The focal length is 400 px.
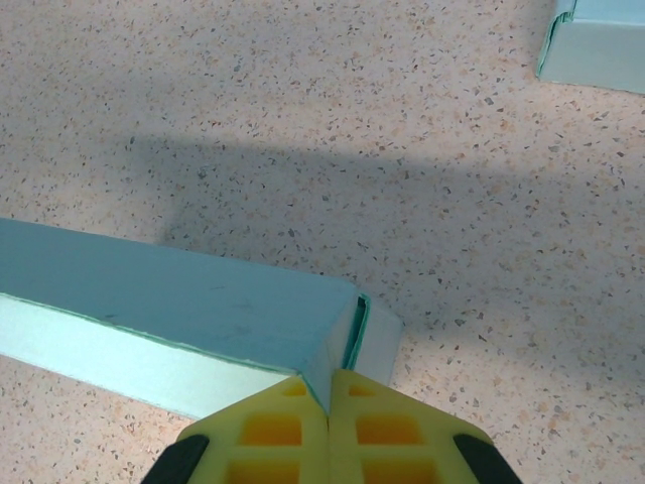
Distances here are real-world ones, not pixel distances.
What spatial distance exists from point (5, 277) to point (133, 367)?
0.193ft

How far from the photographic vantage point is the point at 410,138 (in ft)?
0.688

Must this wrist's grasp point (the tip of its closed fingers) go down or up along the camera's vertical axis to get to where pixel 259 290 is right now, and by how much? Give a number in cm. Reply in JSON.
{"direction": "up", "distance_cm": 2.2}

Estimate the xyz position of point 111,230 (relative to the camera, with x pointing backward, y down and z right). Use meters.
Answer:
(-0.253, -0.010, -0.137)

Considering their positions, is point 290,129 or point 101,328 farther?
point 290,129

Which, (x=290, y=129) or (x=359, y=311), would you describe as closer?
(x=359, y=311)

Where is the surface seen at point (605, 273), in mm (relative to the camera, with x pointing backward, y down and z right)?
(-172, 12, 124)

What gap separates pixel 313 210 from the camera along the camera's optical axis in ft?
0.710

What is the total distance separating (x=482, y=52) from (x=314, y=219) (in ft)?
0.412

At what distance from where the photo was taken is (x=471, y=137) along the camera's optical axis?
201 millimetres

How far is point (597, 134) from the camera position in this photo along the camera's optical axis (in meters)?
0.184

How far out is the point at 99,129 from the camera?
10.80 inches

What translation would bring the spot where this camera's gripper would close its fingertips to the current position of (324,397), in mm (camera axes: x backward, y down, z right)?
(17, -5, -1)

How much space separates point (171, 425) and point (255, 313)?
0.152m

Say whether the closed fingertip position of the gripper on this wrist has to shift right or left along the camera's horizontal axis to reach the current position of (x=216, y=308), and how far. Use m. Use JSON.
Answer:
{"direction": "left", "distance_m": 0.030}

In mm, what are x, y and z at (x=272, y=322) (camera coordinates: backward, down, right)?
(-98, 19, -13)

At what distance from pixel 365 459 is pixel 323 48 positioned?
233 mm

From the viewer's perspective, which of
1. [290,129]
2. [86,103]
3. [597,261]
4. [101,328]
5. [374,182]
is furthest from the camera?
[86,103]

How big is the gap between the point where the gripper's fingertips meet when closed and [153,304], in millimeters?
55

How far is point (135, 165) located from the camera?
0.258m

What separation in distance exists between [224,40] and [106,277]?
19.9 cm

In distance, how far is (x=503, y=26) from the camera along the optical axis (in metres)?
0.208

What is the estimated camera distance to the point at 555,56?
17.8 centimetres

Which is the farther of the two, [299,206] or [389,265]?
[299,206]

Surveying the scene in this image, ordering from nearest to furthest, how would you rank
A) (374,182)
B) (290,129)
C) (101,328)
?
(101,328) < (374,182) < (290,129)

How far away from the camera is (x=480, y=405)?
0.175 metres

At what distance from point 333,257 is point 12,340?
0.445 feet
